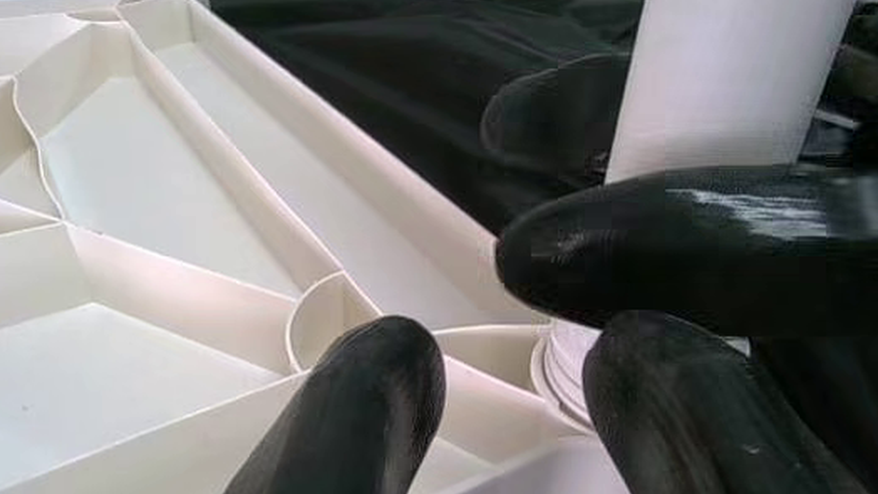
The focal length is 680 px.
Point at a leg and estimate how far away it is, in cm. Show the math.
Position in the image: (736, 25)
Opposite edges: (643, 22), (831, 65)
Span in pixels = √((831 - 643)² + (65 - 22)²) = 193 px
Physical span ≈ 2.7 cm
Depth = focal length × physical span / span in pixels = 680 × 2.7 / 193 = 9.5 cm
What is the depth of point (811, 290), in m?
0.092
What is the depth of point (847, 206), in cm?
8.7
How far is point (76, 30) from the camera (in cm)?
29.7
